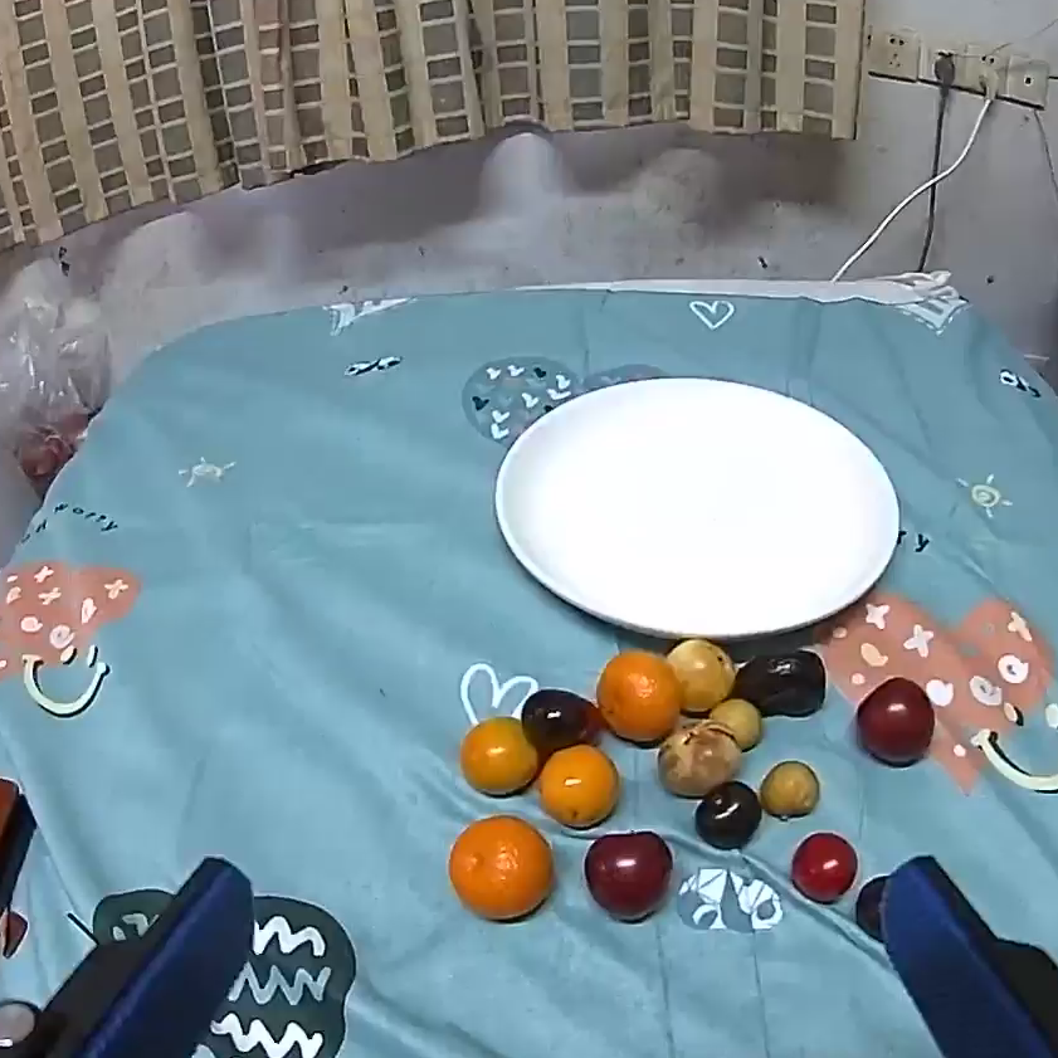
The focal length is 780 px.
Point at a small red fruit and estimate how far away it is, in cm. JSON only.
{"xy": [897, 720], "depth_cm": 36.1}
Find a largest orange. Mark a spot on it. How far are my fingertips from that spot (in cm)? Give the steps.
Where the fingertips would meet: at (564, 844), depth: about 13.1 cm
Largest orange: at (500, 867), depth: about 32.3 cm
Ahead = object depth - fingertip depth = 32.3 - 13.1 = 19.2 cm
Right of the fingertips: about -2.8 cm
Down from the fingertips: about 6.2 cm
Straight-line distance = sqrt(ahead^2 + right^2 + down^2) = sqrt(19.2^2 + (-2.8)^2 + 6.2^2) = 20.4 cm
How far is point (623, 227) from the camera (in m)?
1.121
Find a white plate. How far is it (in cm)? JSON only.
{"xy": [674, 503], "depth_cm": 51.0}
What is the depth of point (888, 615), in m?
0.439
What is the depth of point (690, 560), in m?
0.476
